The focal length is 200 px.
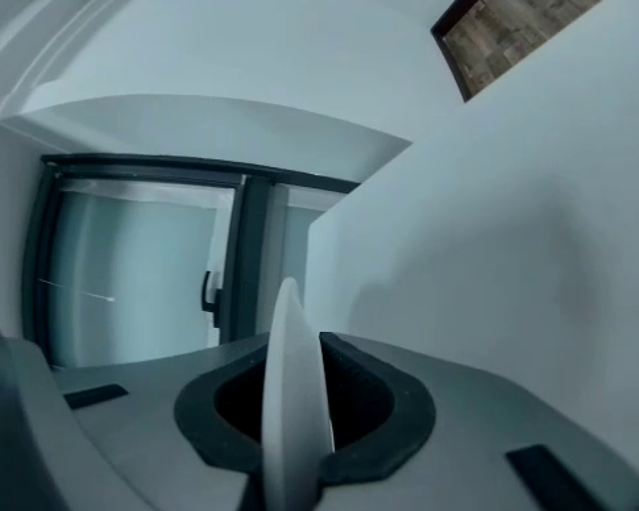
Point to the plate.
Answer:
(283, 368)

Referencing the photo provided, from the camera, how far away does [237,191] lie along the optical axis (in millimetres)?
553

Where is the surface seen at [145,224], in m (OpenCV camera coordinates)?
(-0.557, -0.090, 0.505)

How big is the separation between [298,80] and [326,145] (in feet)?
0.53

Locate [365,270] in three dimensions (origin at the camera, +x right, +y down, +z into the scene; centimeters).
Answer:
(4.9, 1.6, 20.8)

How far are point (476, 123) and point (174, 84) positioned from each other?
47.5 centimetres

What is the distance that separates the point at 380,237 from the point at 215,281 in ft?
1.77

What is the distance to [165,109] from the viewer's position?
0.28 metres

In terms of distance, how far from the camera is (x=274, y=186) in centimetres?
62.6

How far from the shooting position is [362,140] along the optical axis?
0.41 metres

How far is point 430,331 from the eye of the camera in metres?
0.12

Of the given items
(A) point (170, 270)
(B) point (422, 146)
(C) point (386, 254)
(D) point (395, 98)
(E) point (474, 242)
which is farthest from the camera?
(A) point (170, 270)

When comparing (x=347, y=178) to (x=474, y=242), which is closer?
(x=474, y=242)

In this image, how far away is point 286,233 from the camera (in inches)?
25.90

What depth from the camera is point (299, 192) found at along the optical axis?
666 mm

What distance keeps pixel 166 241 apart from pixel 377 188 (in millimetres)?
636

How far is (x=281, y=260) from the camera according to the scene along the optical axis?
0.64m

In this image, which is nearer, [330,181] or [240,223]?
[240,223]
